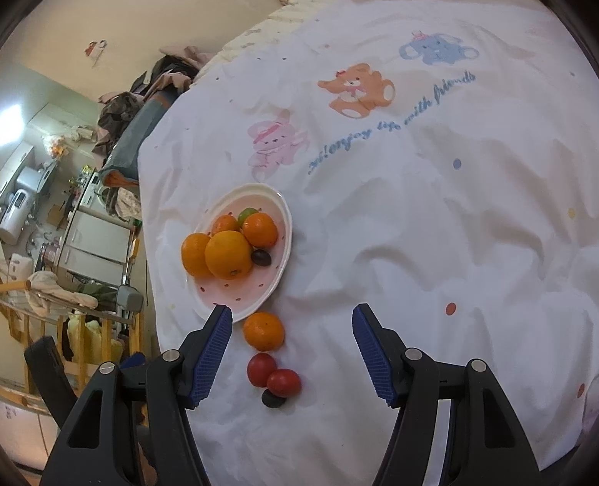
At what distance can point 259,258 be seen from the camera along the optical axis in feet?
0.930

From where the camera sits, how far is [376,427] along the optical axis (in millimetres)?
135

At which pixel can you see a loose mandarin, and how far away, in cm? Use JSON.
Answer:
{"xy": [264, 331], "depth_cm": 22.5}

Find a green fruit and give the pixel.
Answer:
(248, 214)

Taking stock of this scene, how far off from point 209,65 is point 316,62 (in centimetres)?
64.2

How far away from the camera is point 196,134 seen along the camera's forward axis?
519 mm

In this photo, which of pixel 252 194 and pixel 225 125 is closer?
pixel 252 194

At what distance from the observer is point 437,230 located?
18.3 centimetres

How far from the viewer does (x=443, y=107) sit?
198 mm

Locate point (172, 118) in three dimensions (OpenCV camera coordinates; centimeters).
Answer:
(-38.1, -38.0, 57.0)

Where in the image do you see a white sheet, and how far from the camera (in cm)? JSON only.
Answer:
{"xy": [475, 243], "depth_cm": 16.1}

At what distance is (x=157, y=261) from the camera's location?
406 millimetres

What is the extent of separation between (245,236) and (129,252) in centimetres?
256.3

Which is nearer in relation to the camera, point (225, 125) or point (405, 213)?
point (405, 213)

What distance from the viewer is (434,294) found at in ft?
0.557

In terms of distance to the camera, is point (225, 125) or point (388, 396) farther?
point (225, 125)

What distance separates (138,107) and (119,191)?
0.335m

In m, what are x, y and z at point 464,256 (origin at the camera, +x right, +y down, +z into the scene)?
(0.140, 0.010, 0.165)

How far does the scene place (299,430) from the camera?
0.579 feet

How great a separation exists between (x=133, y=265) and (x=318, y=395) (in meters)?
2.491

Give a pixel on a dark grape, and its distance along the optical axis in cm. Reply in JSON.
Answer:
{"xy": [273, 399], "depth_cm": 19.8}
